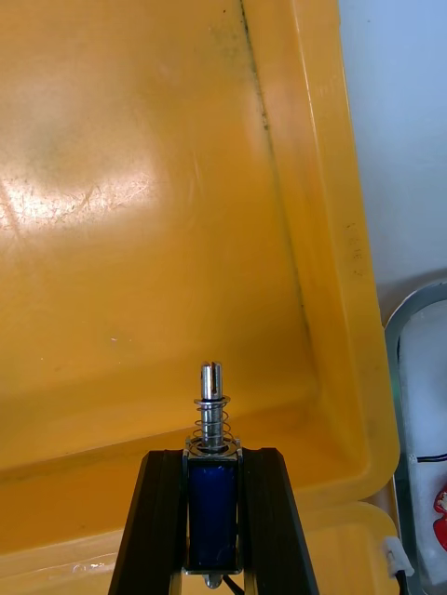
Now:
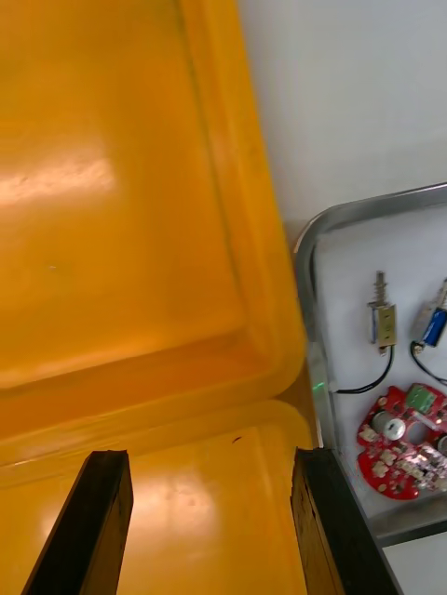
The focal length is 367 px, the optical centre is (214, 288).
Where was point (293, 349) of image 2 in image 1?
[386, 455]
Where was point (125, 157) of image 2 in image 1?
[191, 224]
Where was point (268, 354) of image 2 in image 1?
[355, 453]
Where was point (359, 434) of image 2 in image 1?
[437, 502]
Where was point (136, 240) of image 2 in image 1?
[203, 311]
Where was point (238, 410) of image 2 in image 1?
[323, 513]
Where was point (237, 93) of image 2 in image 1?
[338, 188]
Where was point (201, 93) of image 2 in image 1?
[277, 150]
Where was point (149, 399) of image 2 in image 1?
hidden
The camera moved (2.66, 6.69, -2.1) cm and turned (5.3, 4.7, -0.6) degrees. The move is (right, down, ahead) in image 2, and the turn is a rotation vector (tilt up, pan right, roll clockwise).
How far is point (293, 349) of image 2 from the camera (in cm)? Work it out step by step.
In image 1: (386, 455)
Lens distortion: small
Corrected for the turn = (386, 455) rotated by (-5.3, -4.7, 0.6) degrees = (356, 493)
Shift in y = 493 - 349 = 144 px
Pixels from centre = 493 - 288 = 205 px
Depth = (focal length * move down - pixels from centre * move ahead) / shift = (367 * 6.69 - 205 * (-2.1)) / 144 = (2455.23 - (-430.5)) / 144 = 2885.73 / 144 = 20.0 cm
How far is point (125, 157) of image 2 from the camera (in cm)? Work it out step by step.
In image 1: (191, 224)
Lens distortion: small
Corrected for the turn = (191, 224) rotated by (-5.3, -4.7, 0.6) degrees = (161, 258)
Shift in y = 258 - 157 = 101 px
Pixels from centre = 258 - 288 = -30 px
Depth = (focal length * move down - pixels from centre * move ahead) / shift = (367 * 6.69 - (-30) * (-2.1)) / 101 = (2455.23 - 63) / 101 = 2392.23 / 101 = 23.7 cm
